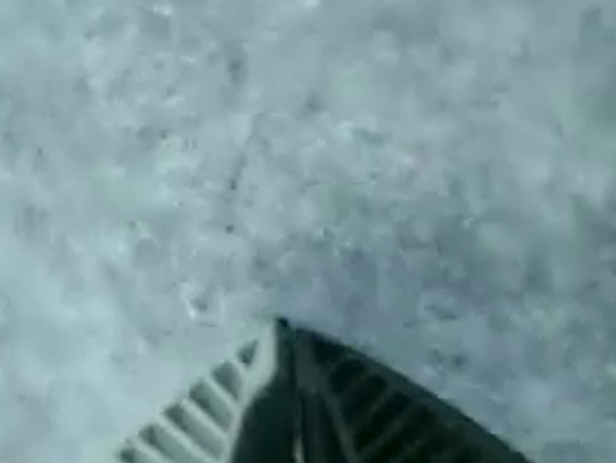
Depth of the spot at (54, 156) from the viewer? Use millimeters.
139 millimeters
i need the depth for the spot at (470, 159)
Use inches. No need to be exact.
5 inches
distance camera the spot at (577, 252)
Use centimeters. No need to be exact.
13 centimeters
